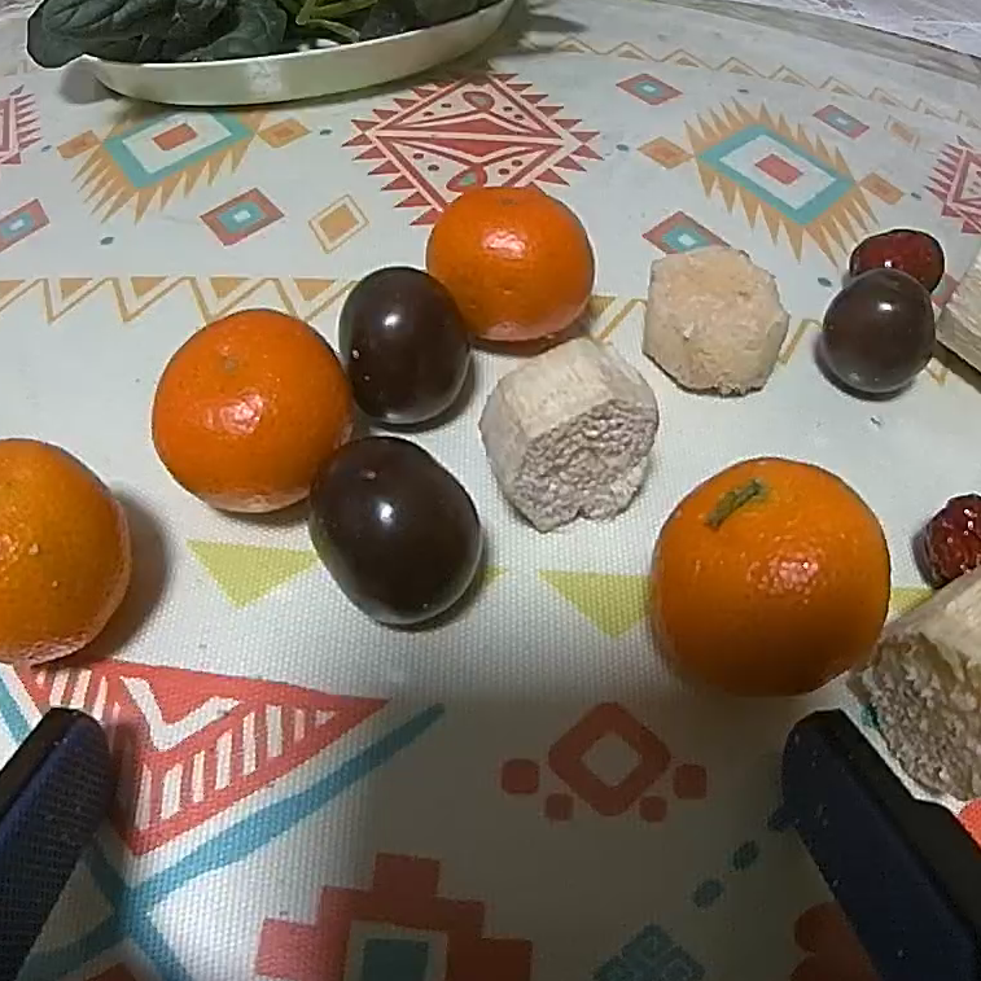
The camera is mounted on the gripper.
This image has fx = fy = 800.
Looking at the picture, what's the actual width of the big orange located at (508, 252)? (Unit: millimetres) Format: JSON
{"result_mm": 32}
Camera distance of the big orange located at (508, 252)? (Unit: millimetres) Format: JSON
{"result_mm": 143}
